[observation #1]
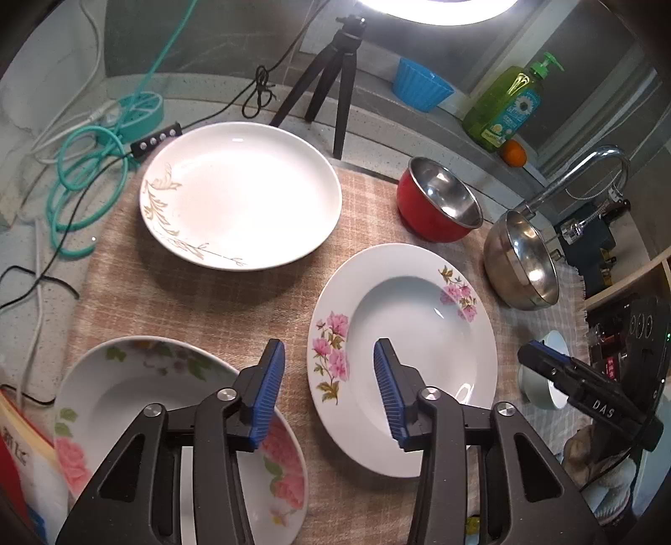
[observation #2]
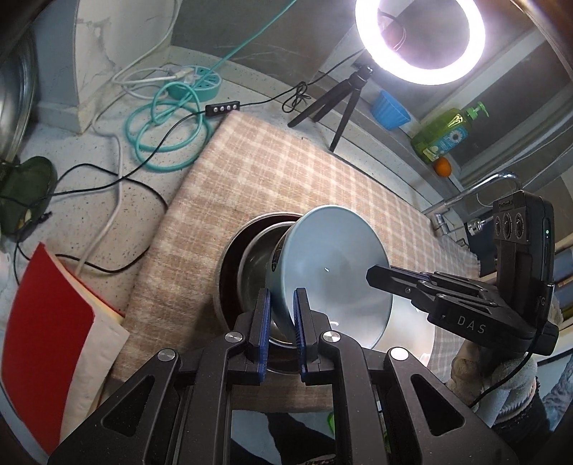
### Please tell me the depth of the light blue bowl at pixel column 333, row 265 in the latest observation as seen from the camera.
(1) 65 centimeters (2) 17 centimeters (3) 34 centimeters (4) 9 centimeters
(2) 17 centimeters

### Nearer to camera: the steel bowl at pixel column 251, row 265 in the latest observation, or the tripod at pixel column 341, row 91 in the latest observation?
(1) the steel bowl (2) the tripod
(1) the steel bowl

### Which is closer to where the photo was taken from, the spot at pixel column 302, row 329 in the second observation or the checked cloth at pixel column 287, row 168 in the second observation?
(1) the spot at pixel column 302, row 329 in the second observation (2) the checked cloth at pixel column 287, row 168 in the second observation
(1) the spot at pixel column 302, row 329 in the second observation

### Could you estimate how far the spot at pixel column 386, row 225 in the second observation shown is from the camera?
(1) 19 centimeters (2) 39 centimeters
(2) 39 centimeters

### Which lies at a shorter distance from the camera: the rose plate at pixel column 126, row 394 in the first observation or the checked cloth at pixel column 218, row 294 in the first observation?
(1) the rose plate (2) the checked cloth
(1) the rose plate

